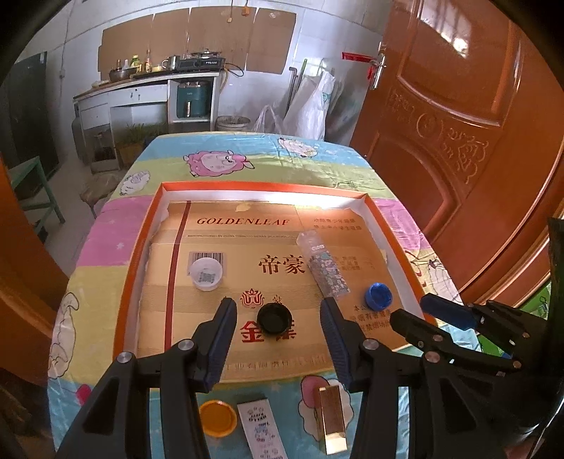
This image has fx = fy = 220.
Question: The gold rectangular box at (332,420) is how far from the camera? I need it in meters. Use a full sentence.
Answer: The distance from the camera to the gold rectangular box at (332,420) is 0.123 m.

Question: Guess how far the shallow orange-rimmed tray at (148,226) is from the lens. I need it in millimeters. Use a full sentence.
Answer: The shallow orange-rimmed tray at (148,226) has a depth from the camera of 207 mm.

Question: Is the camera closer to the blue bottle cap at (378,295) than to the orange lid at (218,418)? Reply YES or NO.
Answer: NO.

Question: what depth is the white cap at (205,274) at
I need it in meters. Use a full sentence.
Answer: From where the picture was taken, the white cap at (205,274) is about 0.189 m away.

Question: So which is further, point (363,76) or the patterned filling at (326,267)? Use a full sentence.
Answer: Comparing point (363,76) with the patterned filling at (326,267), the object at greater depth is point (363,76).

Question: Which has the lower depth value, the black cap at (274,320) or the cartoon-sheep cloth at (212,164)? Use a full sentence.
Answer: In the comparison between the black cap at (274,320) and the cartoon-sheep cloth at (212,164), the closer to the camera is the black cap.

